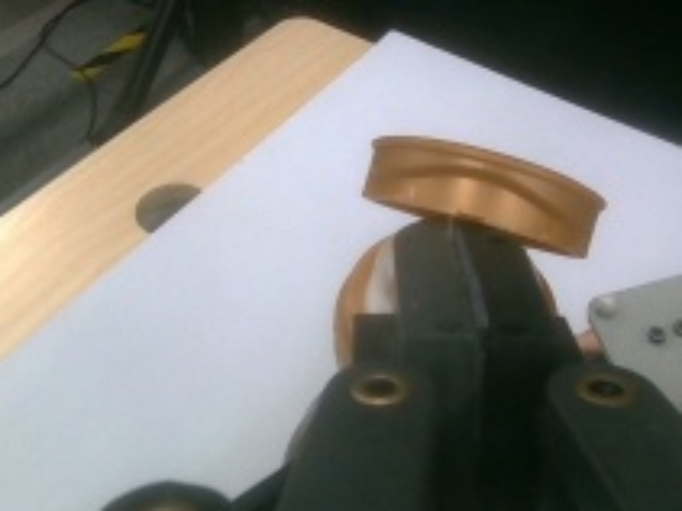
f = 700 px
Depth-wise, point 166,380 exceeds point 505,483 by 291 mm.
From the viewpoint of this photo, point 418,354 is 81 mm away.
In this image, the depth of point 8,266 is roughly 444 mm.
Of point 337,457 and point 557,114, the one nearer the lens is point 337,457.
Measured from the camera, point 334,270 is 426 mm away.
